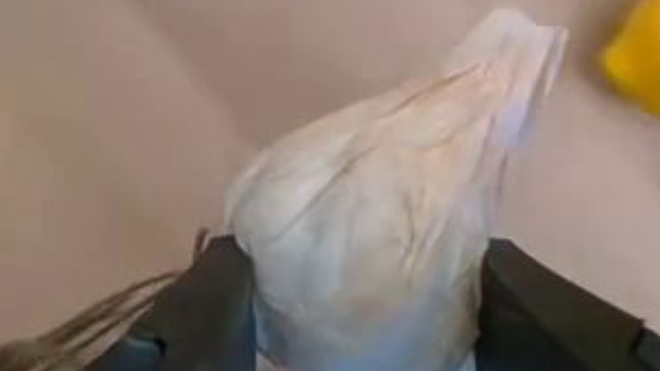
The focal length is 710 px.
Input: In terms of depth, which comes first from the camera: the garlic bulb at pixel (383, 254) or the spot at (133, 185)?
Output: garlic bulb at pixel (383, 254)
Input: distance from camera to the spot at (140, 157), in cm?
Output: 24.7
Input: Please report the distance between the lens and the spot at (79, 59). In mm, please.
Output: 239
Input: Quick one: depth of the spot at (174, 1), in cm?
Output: 23.3
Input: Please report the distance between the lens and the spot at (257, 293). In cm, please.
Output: 9.4
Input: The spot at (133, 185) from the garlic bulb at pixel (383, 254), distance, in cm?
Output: 17.4
